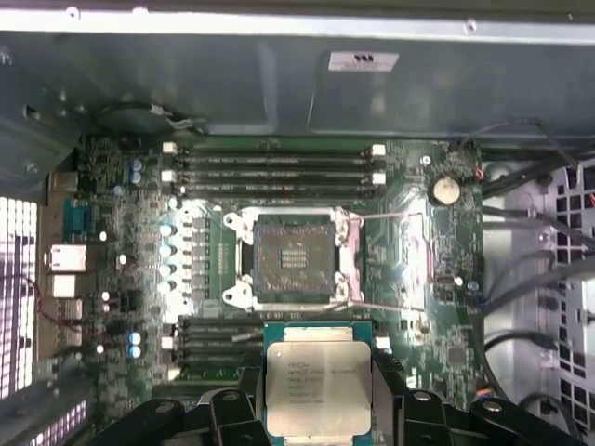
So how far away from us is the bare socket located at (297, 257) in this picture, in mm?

Approximately 271 mm

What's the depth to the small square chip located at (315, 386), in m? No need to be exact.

Approximately 0.14 m

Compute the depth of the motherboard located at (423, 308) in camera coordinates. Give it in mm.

Approximately 276 mm

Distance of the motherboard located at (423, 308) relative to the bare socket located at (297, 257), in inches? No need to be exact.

Approximately 4 in

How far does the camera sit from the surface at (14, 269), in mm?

Approximately 213 mm

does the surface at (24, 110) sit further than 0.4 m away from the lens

No

